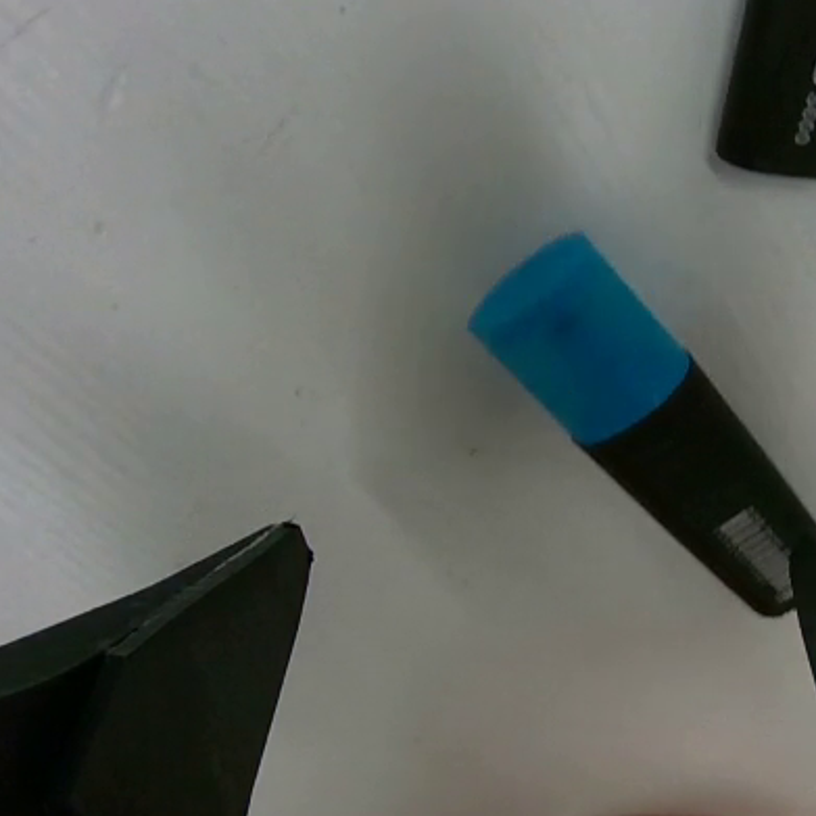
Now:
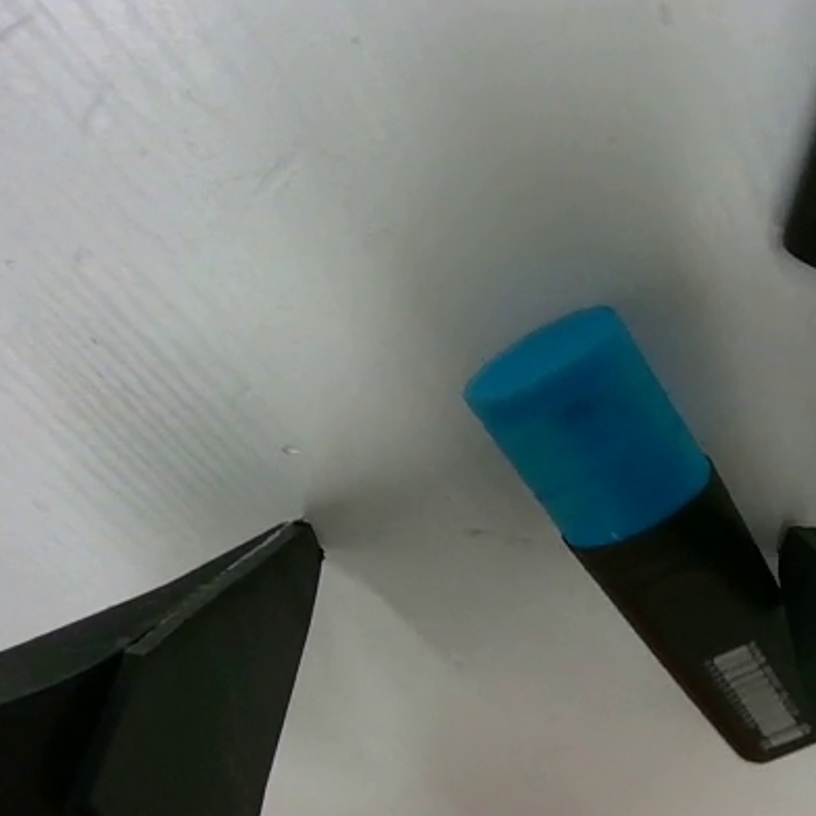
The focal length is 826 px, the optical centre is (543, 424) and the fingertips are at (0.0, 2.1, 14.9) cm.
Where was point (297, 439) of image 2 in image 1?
[308, 382]
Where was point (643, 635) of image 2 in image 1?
[653, 512]
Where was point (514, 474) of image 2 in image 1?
[520, 389]
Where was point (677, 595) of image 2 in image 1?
[681, 470]
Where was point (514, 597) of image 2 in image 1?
[514, 508]
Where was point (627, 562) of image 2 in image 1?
[630, 448]
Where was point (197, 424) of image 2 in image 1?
[211, 379]
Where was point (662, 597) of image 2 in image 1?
[668, 474]
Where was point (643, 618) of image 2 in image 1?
[652, 496]
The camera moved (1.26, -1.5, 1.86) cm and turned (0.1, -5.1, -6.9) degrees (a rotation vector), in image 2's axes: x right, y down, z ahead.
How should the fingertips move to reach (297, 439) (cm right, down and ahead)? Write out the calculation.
In image 1: (308, 382)
Lens distortion: small
With the camera's turn undone = (308, 382) rotated by (-0.1, 5.1, 6.9) degrees = (392, 361)
Disparity in x = 392 - 297 = 95 px
Pixels from centre = 392 - 543 = -151 px
Depth = (focal length * move right - pixels from centre * move ahead) / disparity = (826 * 1.26 - (-151) * 1.86) / 95 = (1040.76 - (-280.86)) / 95 = 1321.62 / 95 = 13.9 cm
Right of the camera = (x - centre x) * depth / focal length = (297 - 543) * 13.9 / 826 = -4.1 cm
Down from the camera = (y - centre y) * depth / focal length = (439 - 424) * 13.9 / 826 = 0.3 cm
From the fingertips = (right, down, depth) - fingertips = (-4.1, 0.3, 13.9) - (0.0, 2.1, 14.9) = (-4.1, -1.8, -1.0) cm
Between the fingers? no
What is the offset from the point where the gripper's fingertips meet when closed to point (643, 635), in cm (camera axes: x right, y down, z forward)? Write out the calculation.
In image 1: (653, 512)
Lens distortion: small
With the camera's turn undone = (653, 512) rotated by (-0.1, 5.1, 6.9) degrees = (717, 532)
Disparity in y = 532 - 635 = -103 px
Pixels from centre = 532 - 424 = 108 px
Depth = (focal length * move down - pixels from centre * move ahead) / disparity = (826 * (-1.5) - 108 * 1.86) / (-103) = (-1239 - 200.88) / (-103) = -1439.88 / (-103) = 14.0 cm
Right of the camera = (x - centre x) * depth / focal length = (643 - 543) * 14.0 / 826 = 1.7 cm
Down from the camera = (y - centre y) * depth / focal length = (635 - 424) * 14.0 / 826 = 3.6 cm
From the fingertips = (right, down, depth) - fingertips = (1.7, 3.6, 14.0) - (0.0, 2.1, 14.9) = (1.7, 1.5, -0.9) cm
Between the fingers? yes
